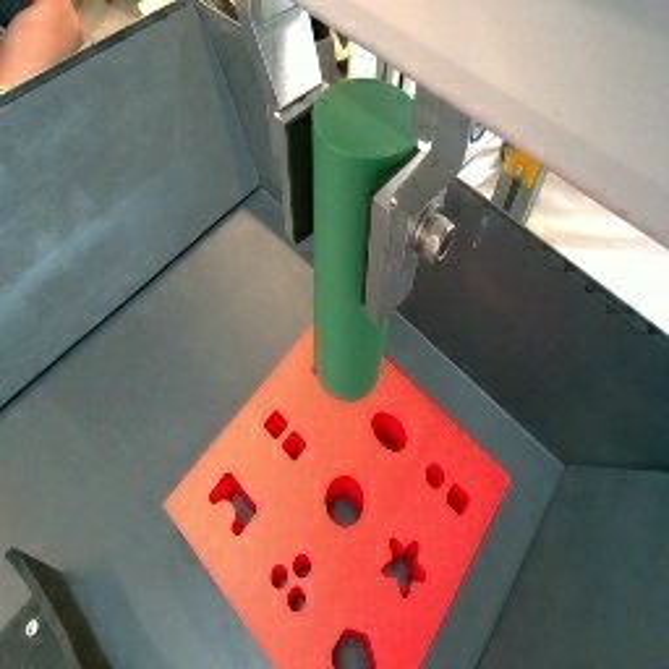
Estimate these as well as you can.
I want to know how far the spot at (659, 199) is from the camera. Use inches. ~2.3 in.
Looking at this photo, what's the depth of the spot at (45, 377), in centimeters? ~47.5 cm.
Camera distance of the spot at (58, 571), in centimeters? ~38.2 cm.
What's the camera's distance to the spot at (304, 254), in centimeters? ~55.7 cm.
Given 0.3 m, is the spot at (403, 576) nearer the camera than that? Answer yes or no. No.
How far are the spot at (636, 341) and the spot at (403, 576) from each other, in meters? ~0.252 m.
